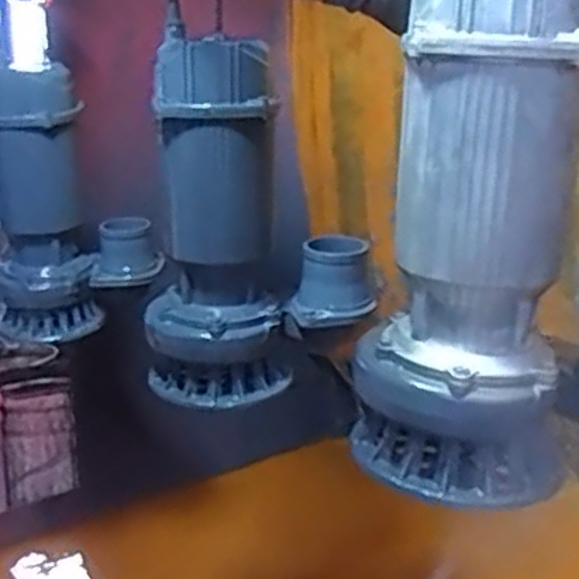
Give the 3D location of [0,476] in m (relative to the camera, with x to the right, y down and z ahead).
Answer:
(-0.620, 0.402, 1.820)

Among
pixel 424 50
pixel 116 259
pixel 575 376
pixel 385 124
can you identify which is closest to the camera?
pixel 424 50

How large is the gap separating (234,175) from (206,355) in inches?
7.60

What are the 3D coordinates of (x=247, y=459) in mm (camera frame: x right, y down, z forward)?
(-94, 375, 1882)

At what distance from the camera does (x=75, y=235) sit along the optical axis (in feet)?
4.060

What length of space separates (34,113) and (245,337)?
46.3cm

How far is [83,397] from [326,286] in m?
1.031

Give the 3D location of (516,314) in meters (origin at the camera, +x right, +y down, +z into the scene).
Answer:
(0.159, 0.018, 0.600)

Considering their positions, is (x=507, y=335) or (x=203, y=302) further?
(x=203, y=302)

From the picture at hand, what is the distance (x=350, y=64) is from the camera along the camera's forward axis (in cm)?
172.1

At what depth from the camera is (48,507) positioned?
5.714 feet

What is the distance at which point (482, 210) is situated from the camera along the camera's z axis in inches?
22.36

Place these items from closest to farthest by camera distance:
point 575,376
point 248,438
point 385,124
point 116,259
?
1. point 575,376
2. point 116,259
3. point 385,124
4. point 248,438

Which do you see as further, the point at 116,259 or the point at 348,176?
the point at 348,176

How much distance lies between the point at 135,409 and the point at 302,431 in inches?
15.03

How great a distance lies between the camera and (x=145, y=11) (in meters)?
1.608

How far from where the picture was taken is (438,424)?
0.606 metres

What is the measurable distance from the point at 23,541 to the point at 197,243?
3.475 ft

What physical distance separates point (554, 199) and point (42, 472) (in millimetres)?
1564

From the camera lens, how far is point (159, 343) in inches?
35.68

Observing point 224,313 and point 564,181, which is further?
point 224,313

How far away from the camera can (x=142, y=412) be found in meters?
1.829

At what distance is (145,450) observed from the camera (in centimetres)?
181.4
